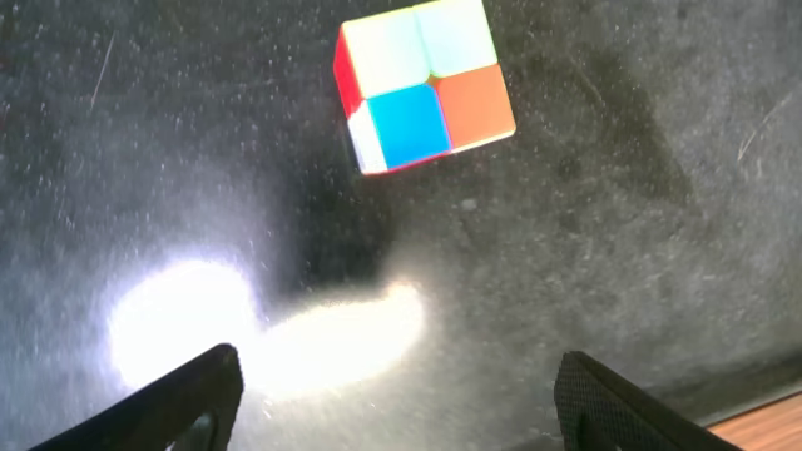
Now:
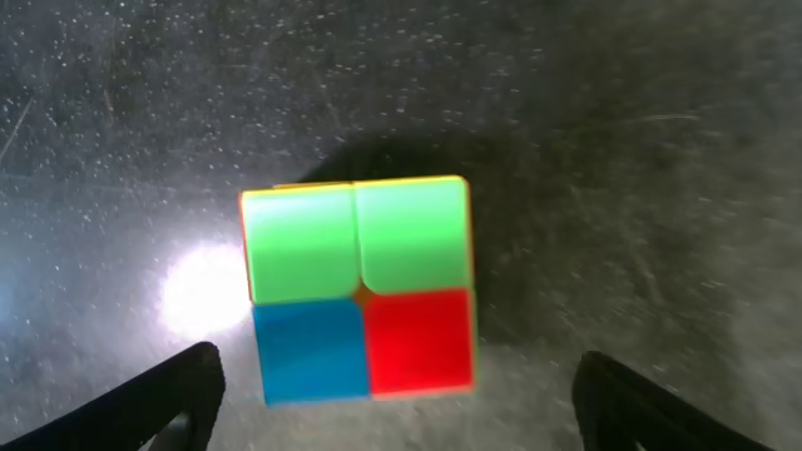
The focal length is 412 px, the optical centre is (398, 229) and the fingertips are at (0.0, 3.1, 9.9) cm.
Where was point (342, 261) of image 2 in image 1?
[417, 59]
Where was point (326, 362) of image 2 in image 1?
[420, 130]
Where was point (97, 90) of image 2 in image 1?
[167, 15]
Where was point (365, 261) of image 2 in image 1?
[432, 57]
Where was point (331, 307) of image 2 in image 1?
[416, 90]
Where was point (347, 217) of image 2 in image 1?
[414, 29]
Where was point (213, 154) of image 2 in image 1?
[270, 52]
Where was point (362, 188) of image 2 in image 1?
[419, 8]
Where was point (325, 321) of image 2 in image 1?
[414, 102]
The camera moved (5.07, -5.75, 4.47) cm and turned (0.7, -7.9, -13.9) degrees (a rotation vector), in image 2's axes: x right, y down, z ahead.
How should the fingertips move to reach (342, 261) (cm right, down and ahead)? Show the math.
Match in image 1: (417, 59)
Lens distortion: small
With the camera's turn undone = (417, 59) rotated by (-0.7, 7.9, 13.9) degrees = (515, 78)
Disparity in y = 78 - 261 = -183 px
Pixels from centre = 78 - 229 = -151 px
Depth = (focal length · move down - pixels from centre · move ahead) / disparity = (412 · (-5.75) - (-151) · 4.47) / (-183) = (-2369 - (-674.97)) / (-183) = -1694.03 / (-183) = 9.3 cm
Right of the camera = (x - centre x) · depth / focal length = (342 - 398) · 9.3 / 412 = -1.3 cm
Down from the camera = (y - centre y) · depth / focal length = (261 - 229) · 9.3 / 412 = 0.7 cm
Offset = (right, down, depth) - fingertips = (-1.3, 0.7, 9.3) - (0.0, 3.1, 9.9) = (-1.3, -2.4, -0.6) cm
Would closing now pinch that exact spot? no
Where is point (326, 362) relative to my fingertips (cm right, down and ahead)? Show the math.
Match in image 1: (420, 130)
Lens distortion: small
With the camera's turn undone = (420, 130) rotated by (-0.7, 7.9, 13.9) degrees = (500, 149)
Disparity in y = 149 - 362 = -213 px
Pixels from centre = 149 - 229 = -80 px
Depth = (focal length · move down - pixels from centre · move ahead) / disparity = (412 · (-5.75) - (-80) · 4.47) / (-213) = (-2369 - (-357.6)) / (-213) = -2011.4 / (-213) = 9.4 cm
Right of the camera = (x - centre x) · depth / focal length = (326 - 398) · 9.4 / 412 = -1.6 cm
Down from the camera = (y - centre y) · depth / focal length = (362 - 229) · 9.4 / 412 = 3.0 cm
Offset = (right, down, depth) - fingertips = (-1.6, 3.0, 9.4) - (0.0, 3.1, 9.9) = (-1.6, -0.1, -0.5) cm
Would closing now pinch that exact spot? yes
